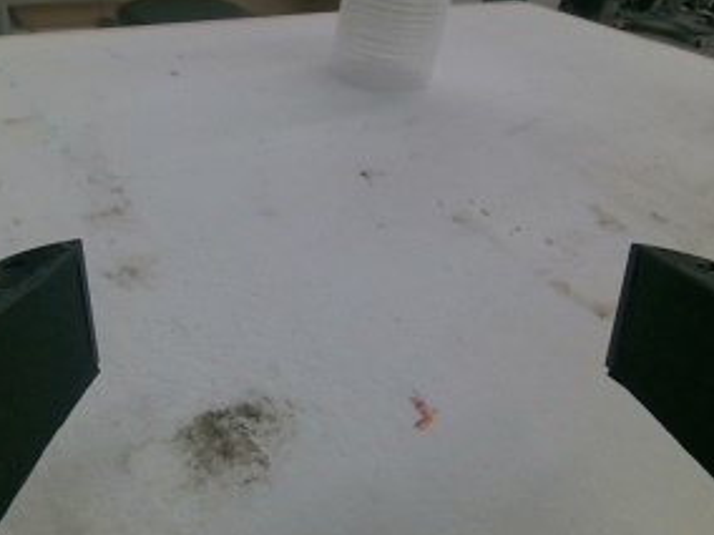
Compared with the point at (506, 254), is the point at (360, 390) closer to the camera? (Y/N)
Y
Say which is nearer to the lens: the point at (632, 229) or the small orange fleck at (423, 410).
the small orange fleck at (423, 410)
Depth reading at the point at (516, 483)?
0.150 metres or so.
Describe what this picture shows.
A dirty white surface with dark smudges and a small orange-red scrap is seen between two dark gripper fingers, with a pale ribbed container-like object toward the back.
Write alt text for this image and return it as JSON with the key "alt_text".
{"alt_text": "View between two black gripper fingers of a stained white surface with a pale ribbed object at the back"}
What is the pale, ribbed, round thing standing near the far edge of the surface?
It looks like a stack of translucent plastic cups or containers, or a single ribbed one.
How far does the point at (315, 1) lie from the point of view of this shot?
2.786 metres from the camera.
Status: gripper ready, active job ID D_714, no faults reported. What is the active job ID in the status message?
D_714
